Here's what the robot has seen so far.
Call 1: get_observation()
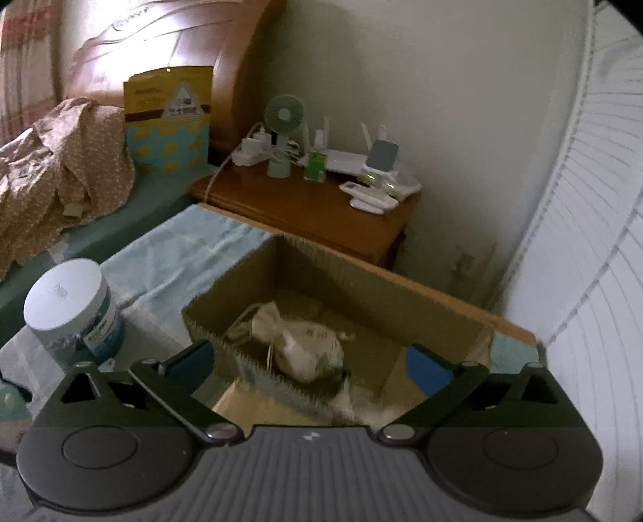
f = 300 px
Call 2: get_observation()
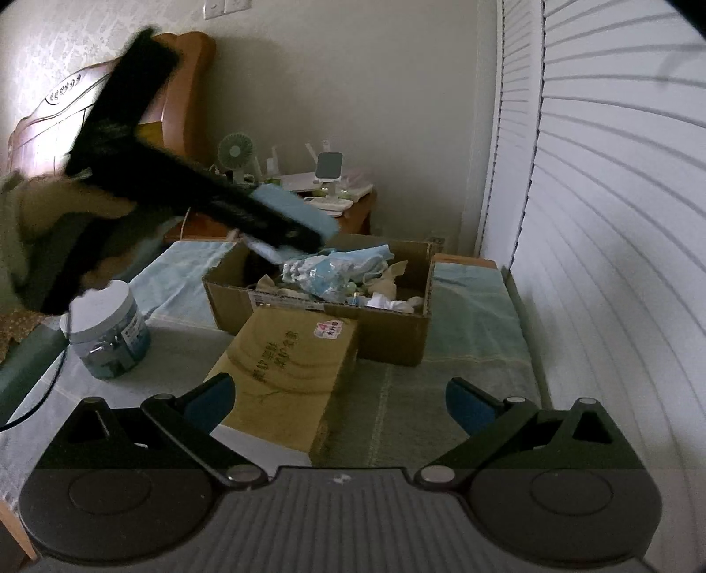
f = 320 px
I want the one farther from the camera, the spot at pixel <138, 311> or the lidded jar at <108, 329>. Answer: the spot at pixel <138, 311>
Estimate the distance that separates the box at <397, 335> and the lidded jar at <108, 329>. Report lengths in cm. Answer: It comes to 28.5cm.
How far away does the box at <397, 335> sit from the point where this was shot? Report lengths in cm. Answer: It's about 28.2cm away.
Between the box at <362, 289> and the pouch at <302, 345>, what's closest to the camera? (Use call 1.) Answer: Closer: the pouch
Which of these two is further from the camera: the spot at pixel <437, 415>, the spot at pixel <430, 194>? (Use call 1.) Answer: The spot at pixel <430, 194> lies farther out.
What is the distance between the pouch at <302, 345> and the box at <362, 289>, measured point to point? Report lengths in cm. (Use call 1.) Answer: roughly 8.0cm
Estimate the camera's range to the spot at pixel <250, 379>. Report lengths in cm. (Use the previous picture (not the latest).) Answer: It's 19.3cm away.
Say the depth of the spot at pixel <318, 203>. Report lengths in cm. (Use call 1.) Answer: It's 63.3cm away.
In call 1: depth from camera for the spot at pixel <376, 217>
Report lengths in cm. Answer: Around 61.4cm.
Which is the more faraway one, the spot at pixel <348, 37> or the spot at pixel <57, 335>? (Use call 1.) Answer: The spot at pixel <348, 37>, I'd say.
